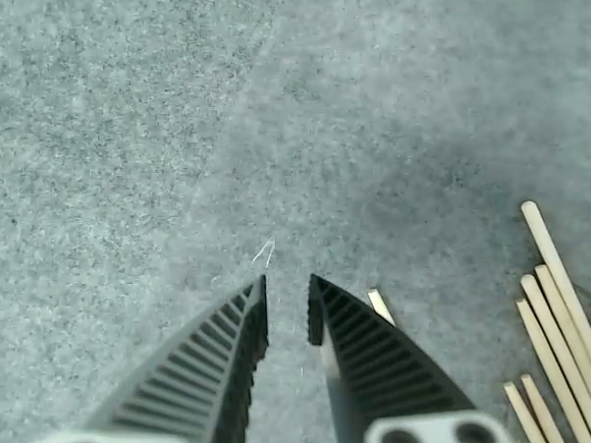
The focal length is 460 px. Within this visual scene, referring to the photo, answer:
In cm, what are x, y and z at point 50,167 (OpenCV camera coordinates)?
(-10.6, -2.3, 20.2)

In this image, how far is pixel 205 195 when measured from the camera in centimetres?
20.0

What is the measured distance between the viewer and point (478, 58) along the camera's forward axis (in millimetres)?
189

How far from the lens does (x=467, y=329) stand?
0.201 meters

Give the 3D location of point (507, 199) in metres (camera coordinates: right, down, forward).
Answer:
(0.090, -0.010, 0.194)

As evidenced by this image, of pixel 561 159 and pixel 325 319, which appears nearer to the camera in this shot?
pixel 325 319

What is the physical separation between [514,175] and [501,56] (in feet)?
0.162

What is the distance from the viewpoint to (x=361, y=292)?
20.2cm

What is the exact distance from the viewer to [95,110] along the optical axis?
0.198 meters

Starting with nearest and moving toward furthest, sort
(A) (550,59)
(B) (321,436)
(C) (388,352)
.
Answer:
(C) (388,352) < (A) (550,59) < (B) (321,436)

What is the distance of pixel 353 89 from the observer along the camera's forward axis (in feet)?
0.632

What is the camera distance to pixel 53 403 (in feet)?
0.696

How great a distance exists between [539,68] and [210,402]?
0.601 feet

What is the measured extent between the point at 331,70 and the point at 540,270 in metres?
0.123

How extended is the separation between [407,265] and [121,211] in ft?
0.414

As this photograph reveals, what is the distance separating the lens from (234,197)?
199 millimetres

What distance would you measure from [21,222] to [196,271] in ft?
0.259

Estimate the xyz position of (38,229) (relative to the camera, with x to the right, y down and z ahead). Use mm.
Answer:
(-113, 4, 205)

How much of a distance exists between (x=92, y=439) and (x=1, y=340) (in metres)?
0.171

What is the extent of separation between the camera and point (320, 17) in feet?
0.624

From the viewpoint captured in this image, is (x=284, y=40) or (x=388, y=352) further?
(x=284, y=40)

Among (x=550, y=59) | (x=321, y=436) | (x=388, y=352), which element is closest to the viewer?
(x=388, y=352)

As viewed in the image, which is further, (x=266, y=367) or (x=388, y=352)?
(x=266, y=367)
